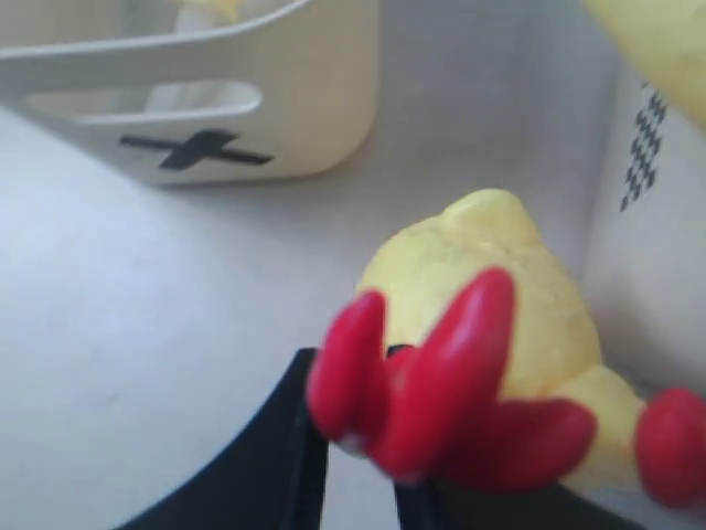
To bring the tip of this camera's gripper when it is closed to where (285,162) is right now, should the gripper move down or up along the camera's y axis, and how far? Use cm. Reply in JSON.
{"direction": "up", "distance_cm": 7.0}

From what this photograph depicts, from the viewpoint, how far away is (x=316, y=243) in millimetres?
278

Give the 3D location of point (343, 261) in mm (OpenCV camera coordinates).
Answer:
(-4, 10, 275)

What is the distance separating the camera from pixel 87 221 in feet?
0.953

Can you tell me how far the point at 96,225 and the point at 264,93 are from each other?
6.16 inches

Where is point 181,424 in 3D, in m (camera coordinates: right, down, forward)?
(-0.081, 0.087, 0.260)

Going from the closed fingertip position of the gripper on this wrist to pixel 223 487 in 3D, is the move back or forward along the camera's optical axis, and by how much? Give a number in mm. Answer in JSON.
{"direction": "back", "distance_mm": 51}

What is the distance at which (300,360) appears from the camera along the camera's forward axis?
11.2 cm

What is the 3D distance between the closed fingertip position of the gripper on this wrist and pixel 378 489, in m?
0.150

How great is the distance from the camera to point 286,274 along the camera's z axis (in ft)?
0.902

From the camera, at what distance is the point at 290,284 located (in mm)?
273

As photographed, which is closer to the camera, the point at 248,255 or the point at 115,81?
the point at 115,81

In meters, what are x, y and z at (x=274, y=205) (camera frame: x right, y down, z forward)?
(-0.041, -0.019, 0.285)

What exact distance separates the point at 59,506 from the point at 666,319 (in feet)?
0.884

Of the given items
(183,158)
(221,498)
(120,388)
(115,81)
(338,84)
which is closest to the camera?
(221,498)

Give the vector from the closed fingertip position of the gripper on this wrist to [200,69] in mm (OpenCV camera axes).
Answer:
(-46, -84, 40)

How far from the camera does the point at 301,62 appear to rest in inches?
6.75

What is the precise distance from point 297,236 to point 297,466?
0.685ft

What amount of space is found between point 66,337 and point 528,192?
0.244m

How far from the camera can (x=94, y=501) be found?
0.837 feet

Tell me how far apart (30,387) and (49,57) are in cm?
18.7

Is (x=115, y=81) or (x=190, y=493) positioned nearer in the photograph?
(x=190, y=493)

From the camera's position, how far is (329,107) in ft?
0.700

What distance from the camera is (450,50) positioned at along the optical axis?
0.302m

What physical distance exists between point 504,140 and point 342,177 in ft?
0.285

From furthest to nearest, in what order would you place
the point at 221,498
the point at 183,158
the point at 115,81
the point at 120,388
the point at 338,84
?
the point at 120,388 → the point at 183,158 → the point at 338,84 → the point at 115,81 → the point at 221,498

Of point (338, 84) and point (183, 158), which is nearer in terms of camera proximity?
point (338, 84)
